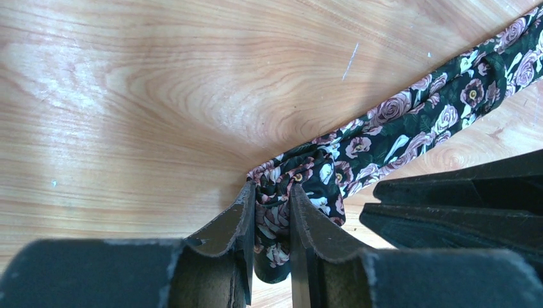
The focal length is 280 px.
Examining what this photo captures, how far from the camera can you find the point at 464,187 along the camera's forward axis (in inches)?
4.54

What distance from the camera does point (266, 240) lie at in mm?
135

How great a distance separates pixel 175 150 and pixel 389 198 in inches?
4.40

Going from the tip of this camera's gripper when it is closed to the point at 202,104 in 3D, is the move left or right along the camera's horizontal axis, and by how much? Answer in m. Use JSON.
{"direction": "left", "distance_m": 0.035}

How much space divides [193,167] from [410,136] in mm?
145

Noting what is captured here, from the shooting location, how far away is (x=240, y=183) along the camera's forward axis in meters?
0.160

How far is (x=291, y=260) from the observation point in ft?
0.428

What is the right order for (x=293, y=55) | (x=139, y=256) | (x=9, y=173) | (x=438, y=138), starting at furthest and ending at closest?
(x=438, y=138) → (x=293, y=55) → (x=9, y=173) → (x=139, y=256)

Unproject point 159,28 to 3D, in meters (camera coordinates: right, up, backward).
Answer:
(-0.050, 0.055, -0.117)

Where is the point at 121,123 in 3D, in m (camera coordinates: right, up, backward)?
(-0.069, 0.015, -0.123)

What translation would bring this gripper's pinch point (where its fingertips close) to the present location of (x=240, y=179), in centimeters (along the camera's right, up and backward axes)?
(-1.9, 0.4, -1.0)

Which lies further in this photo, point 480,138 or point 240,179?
point 480,138

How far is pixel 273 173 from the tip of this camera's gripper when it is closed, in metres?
0.008

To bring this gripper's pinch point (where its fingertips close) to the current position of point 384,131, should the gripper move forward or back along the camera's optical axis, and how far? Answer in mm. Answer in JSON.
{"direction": "forward", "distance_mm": 32}

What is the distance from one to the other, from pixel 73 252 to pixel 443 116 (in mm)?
227

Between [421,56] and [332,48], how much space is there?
0.077 m

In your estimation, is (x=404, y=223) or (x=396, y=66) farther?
(x=396, y=66)

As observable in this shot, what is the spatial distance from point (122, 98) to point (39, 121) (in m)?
0.032

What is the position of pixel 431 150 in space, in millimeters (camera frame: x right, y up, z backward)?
(131, 6, -233)

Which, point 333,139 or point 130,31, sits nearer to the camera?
point 130,31

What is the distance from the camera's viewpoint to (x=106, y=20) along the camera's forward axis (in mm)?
109

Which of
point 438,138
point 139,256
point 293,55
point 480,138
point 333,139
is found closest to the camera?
point 139,256

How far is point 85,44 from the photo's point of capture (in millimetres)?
108

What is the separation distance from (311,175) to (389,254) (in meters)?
0.116

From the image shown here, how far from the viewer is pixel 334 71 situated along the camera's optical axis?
0.537 ft

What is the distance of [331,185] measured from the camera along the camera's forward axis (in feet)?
0.513

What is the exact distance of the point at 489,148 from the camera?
0.906ft
